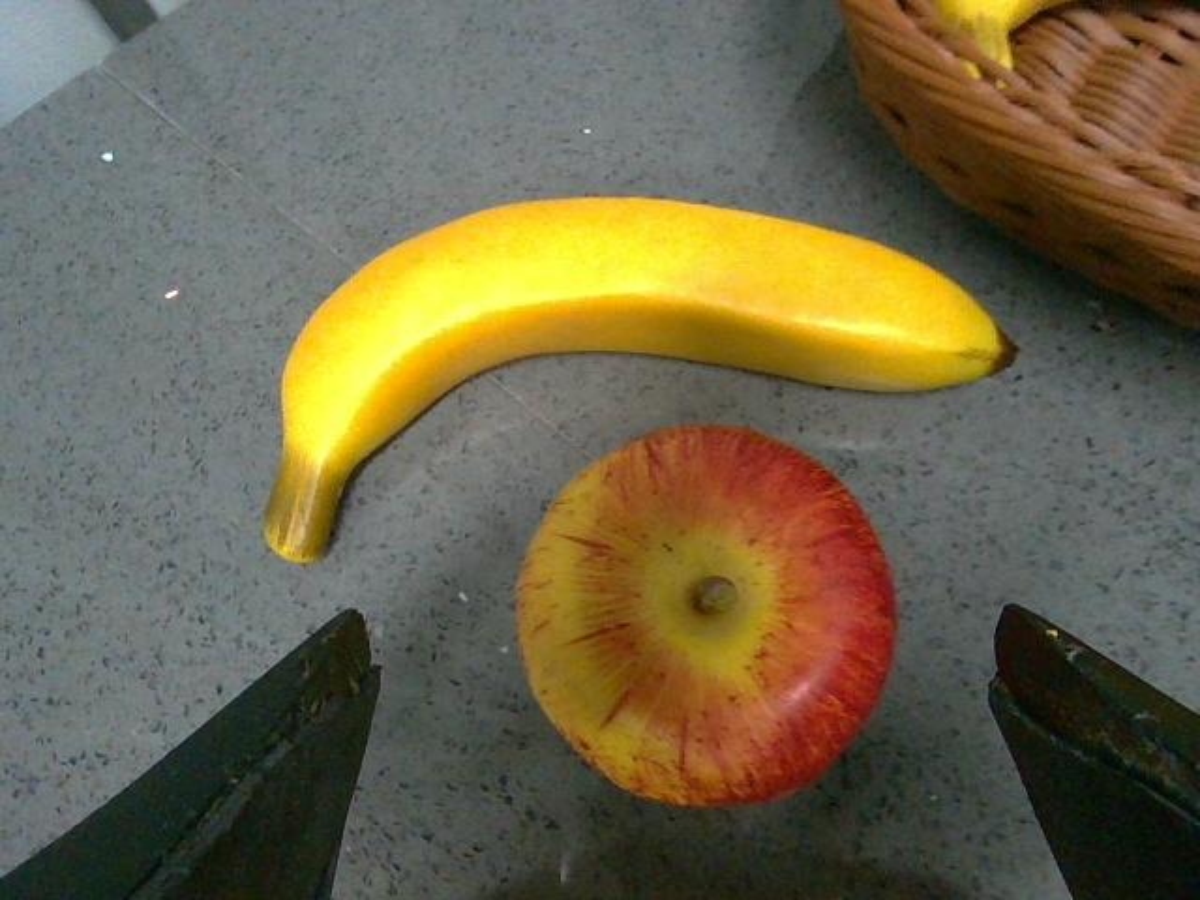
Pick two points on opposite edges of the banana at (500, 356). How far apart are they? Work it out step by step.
Real span: about 15.8 cm
Edge pixels: (283, 416), (891, 250)
Apparent span = sqrt((891 - 283)^2 + (416 - 250)^2) = 630 px
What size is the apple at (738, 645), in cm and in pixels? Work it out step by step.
Real span: about 6.3 cm
Edge pixels: (572, 479), (842, 749)
Apparent span = sqrt((842 - 572)^2 + (749 - 479)^2) = 382 px
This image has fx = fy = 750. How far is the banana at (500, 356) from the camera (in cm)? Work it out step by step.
Distance = focal length * real span / apparent span = 750 * 15.8 / 630 = 18.8 cm
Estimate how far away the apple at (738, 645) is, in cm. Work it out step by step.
Distance = focal length * real span / apparent span = 750 * 6.3 / 382 = 12.4 cm
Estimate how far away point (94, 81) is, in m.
0.293
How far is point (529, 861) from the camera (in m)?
0.167
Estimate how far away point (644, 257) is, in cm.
18.3
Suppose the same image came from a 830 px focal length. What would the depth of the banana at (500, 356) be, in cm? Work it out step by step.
Distance = focal length * real span / apparent span = 830 * 15.8 / 630 = 20.8 cm
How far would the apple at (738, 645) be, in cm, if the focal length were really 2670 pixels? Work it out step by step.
Distance = focal length * real span / apparent span = 2670 * 6.3 / 382 = 44.0 cm
